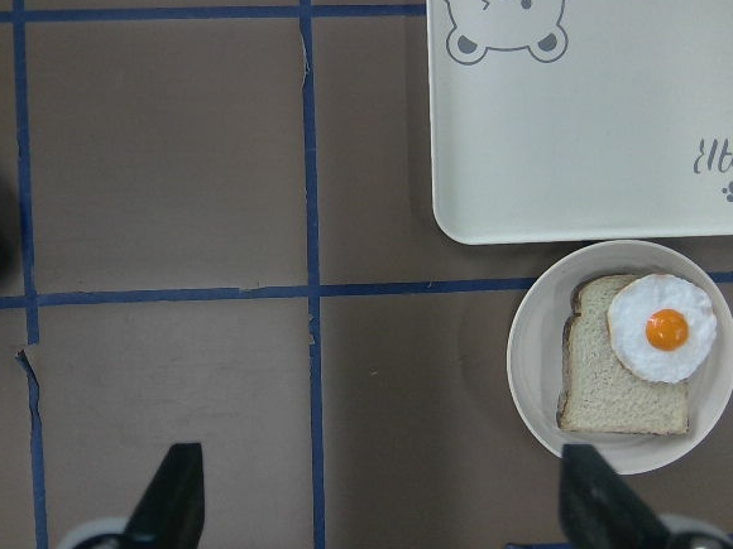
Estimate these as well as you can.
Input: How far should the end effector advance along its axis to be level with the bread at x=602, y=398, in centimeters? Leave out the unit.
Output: 32.6
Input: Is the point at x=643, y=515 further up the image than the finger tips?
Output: Nope
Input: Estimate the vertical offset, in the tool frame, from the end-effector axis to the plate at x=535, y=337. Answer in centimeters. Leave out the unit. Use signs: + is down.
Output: 5.9
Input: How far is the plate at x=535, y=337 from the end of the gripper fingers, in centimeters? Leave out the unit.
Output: 38.5
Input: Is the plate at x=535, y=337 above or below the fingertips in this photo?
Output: Above
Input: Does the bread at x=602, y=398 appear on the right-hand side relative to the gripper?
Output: Yep
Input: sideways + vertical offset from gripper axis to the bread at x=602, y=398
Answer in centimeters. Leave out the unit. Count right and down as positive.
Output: [21.3, 10.7]
